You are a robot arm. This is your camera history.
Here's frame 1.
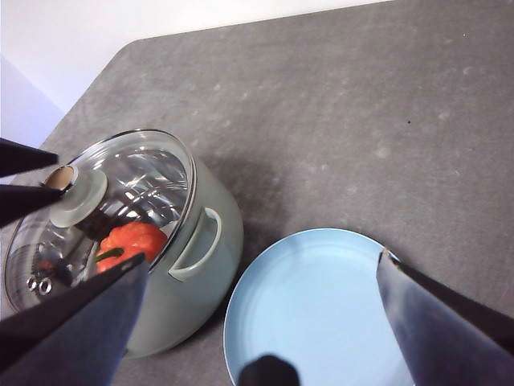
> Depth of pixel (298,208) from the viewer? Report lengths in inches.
18.3
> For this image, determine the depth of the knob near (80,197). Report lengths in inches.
13.7
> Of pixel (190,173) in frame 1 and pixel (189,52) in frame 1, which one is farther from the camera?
pixel (189,52) in frame 1
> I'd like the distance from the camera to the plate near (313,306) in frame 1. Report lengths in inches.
15.1
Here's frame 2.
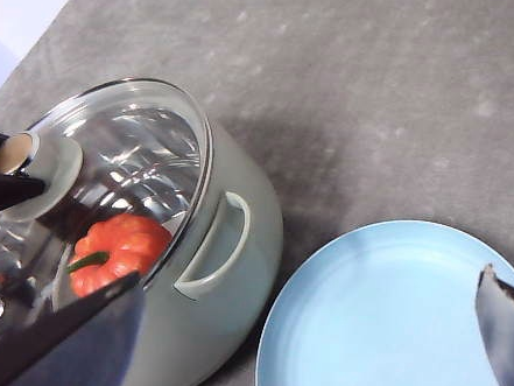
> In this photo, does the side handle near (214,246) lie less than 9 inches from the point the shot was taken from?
No
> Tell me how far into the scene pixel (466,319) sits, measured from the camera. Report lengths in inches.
13.9
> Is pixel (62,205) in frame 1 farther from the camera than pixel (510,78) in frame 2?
No
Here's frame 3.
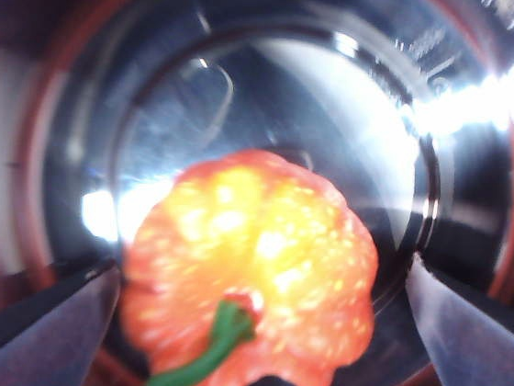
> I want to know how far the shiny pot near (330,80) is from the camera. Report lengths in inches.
5.6
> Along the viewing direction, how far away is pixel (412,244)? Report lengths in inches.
5.5
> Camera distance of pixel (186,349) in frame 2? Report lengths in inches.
14.6
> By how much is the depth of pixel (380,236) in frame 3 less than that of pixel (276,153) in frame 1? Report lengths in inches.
15.6
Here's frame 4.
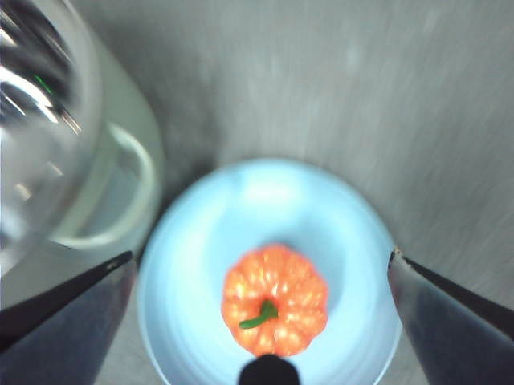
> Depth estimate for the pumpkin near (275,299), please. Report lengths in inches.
9.5
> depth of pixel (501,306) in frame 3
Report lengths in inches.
3.2
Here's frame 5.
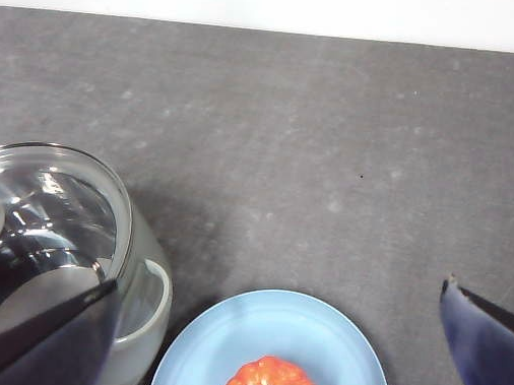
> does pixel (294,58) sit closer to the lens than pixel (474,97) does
No
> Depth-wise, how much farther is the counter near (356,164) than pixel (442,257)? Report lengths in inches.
3.7
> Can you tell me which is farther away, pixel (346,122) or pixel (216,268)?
pixel (346,122)
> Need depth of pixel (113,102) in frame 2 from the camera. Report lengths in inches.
18.3
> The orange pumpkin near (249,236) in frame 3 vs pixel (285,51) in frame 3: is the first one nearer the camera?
Yes
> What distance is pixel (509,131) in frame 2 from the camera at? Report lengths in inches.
16.3
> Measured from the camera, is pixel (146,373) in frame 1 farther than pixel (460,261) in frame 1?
Yes
